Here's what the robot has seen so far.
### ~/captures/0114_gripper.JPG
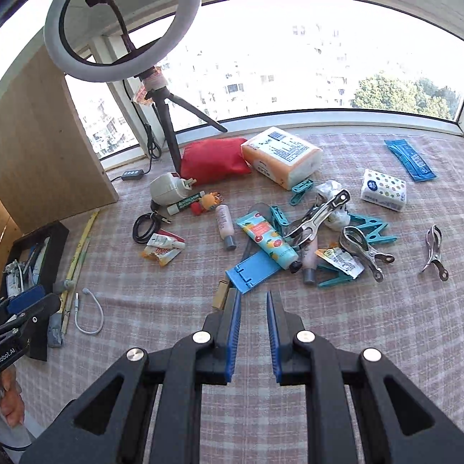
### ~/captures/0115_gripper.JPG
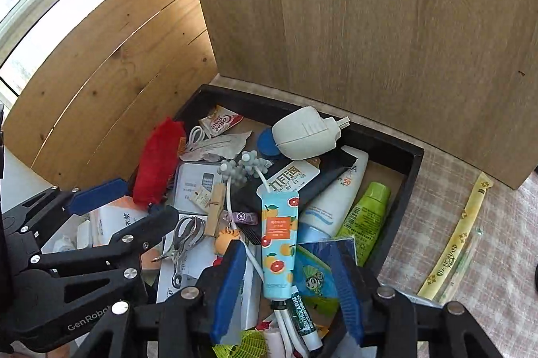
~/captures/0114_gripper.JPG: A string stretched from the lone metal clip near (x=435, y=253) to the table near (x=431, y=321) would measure 99 mm.
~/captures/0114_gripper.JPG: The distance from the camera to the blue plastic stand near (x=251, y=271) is 275 mm.
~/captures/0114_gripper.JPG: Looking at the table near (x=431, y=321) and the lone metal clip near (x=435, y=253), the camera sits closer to the table.
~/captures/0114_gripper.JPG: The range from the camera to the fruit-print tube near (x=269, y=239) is 284 mm.
